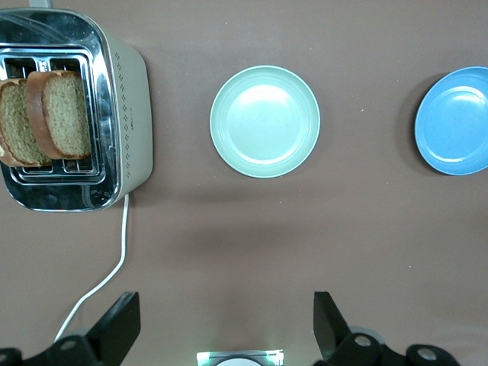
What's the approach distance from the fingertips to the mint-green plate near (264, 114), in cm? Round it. roughly 40 centimetres
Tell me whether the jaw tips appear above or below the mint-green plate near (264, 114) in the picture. below
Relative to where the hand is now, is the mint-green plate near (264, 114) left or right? right
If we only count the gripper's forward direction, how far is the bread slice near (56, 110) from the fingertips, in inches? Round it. roughly 7 inches
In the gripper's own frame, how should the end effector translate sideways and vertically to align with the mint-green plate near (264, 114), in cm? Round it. 4 centimetres right, 16 centimetres up
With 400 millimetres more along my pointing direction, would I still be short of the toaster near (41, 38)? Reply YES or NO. NO
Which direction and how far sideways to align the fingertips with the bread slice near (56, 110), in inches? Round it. 8 inches left
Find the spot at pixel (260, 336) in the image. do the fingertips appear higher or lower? higher
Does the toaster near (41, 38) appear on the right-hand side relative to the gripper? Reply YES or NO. NO
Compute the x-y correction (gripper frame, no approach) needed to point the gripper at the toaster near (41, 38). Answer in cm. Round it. 23 centimetres left, 22 centimetres up
